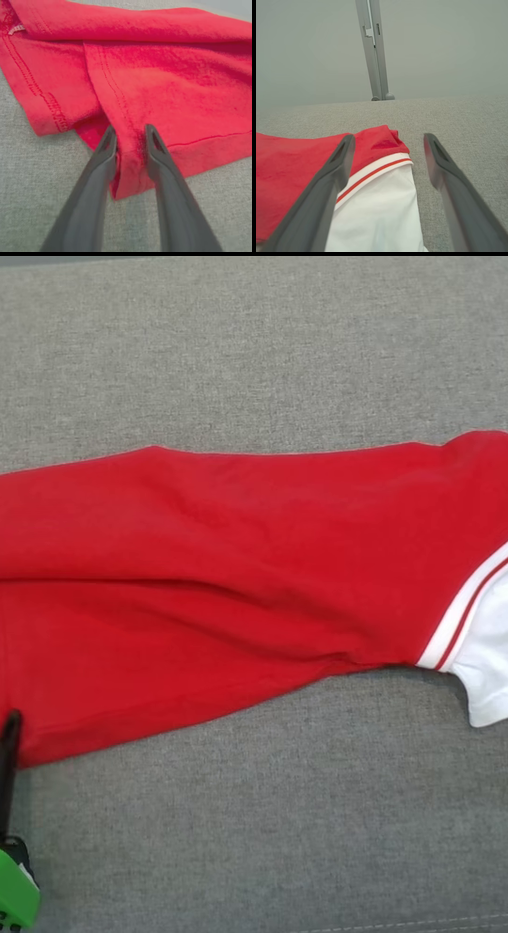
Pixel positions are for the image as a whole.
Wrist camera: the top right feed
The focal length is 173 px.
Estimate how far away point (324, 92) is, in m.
0.74
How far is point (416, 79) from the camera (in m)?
0.68
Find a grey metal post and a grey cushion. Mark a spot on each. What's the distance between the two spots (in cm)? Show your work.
Grey metal post: pixel (374, 49), depth ≈ 63.1 cm
Grey cushion: pixel (474, 115), depth ≈ 31.5 cm
Gap across the image ≈ 32.7 cm
Depth gap = 63.1 - 31.5 = 31.6 cm
Distance = sqrt(gap across the image^2 + depth gap^2) = sqrt(32.7^2 + 31.6^2) = 45.5 cm
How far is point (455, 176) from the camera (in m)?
0.08
